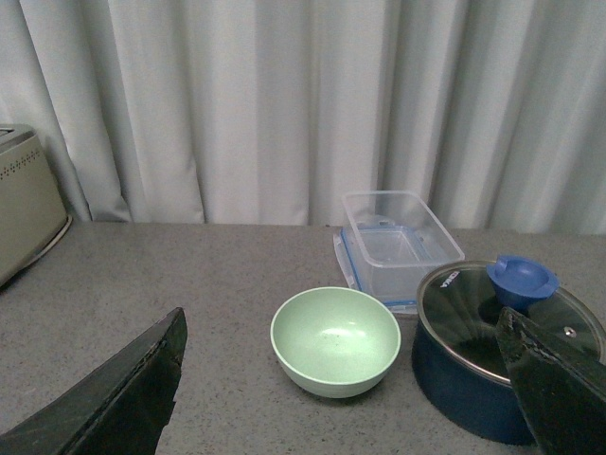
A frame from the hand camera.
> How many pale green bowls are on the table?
There is one pale green bowl.
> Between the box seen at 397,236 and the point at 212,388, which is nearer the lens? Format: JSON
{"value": "point at 212,388"}
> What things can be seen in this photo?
There is a pale green bowl, a dark blue pot with a lid, clear plastic containers, part of a beige object at the left, a light curtain and two dark gripper fingers.
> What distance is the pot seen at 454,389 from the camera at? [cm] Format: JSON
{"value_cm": 34.3}
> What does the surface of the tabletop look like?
It is greyish brown with a fine speckled texture.
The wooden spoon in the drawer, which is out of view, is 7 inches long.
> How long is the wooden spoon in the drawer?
The wooden spoon is 7 inches long.
